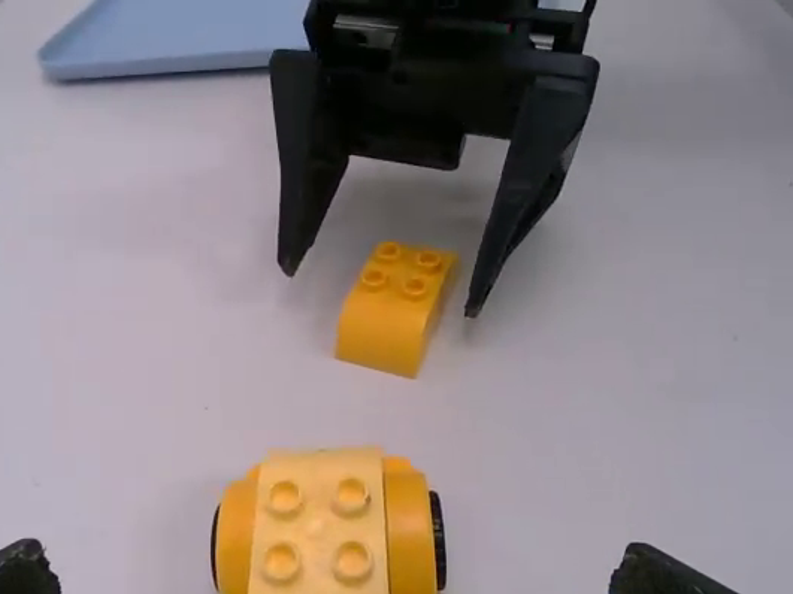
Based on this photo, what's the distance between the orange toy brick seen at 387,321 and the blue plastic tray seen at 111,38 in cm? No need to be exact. My estimate is 42 cm.
